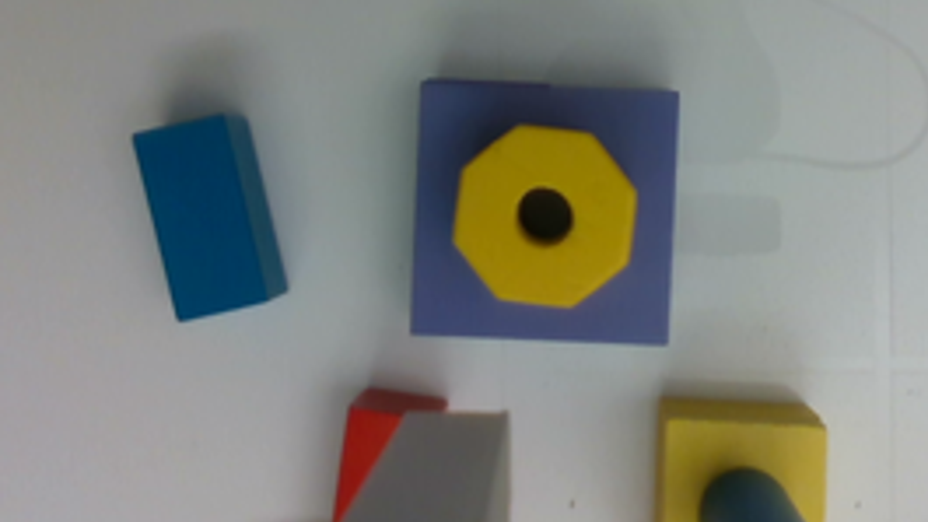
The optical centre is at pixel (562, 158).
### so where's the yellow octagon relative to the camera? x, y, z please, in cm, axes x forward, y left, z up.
[32.1, 0.5, -1.8]

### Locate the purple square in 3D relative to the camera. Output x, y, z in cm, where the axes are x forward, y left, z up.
[33.1, -2.4, 0.6]

